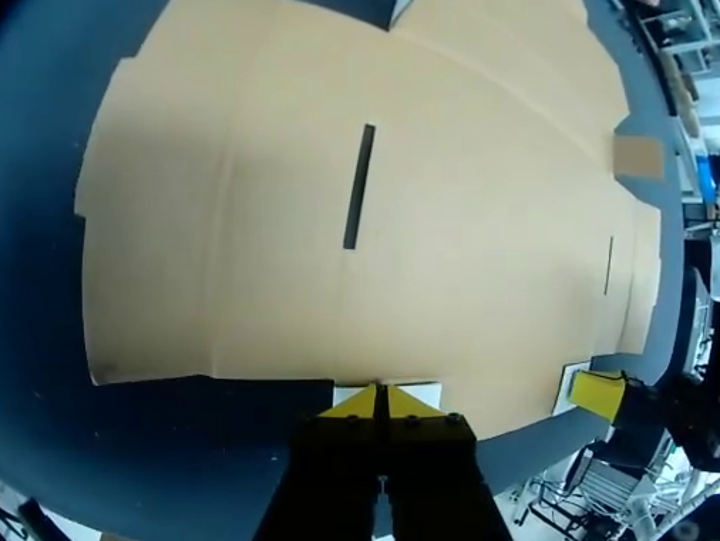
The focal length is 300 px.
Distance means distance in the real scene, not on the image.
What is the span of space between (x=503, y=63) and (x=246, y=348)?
19.0 cm

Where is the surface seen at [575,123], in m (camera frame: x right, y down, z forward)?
(0.149, -0.107, 0.153)

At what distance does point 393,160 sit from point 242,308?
0.245 ft

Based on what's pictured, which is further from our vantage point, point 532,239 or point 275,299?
point 532,239

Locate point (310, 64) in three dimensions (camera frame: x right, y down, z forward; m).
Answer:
(-0.020, -0.078, 0.093)

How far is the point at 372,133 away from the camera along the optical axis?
0.103m

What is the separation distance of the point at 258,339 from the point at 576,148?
8.51 inches

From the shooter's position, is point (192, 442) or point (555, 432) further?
point (555, 432)

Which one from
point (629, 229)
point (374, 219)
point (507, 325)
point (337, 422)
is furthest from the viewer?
point (629, 229)

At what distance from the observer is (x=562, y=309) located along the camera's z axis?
0.147m

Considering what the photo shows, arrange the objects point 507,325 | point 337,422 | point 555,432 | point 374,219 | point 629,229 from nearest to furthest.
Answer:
point 337,422, point 374,219, point 507,325, point 555,432, point 629,229

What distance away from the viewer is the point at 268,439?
9.9 centimetres

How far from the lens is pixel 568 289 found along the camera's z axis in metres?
0.148

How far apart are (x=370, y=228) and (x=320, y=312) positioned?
0.111ft

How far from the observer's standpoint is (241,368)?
3.73 inches

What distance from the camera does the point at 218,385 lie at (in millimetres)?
92

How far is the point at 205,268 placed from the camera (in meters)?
0.087

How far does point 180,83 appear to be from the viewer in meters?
0.078

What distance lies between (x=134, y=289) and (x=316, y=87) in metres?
0.094

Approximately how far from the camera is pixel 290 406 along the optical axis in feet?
0.336

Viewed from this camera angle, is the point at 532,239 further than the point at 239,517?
Yes

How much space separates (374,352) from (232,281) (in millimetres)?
58

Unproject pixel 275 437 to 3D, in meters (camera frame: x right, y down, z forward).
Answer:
(-0.034, 0.064, 0.100)
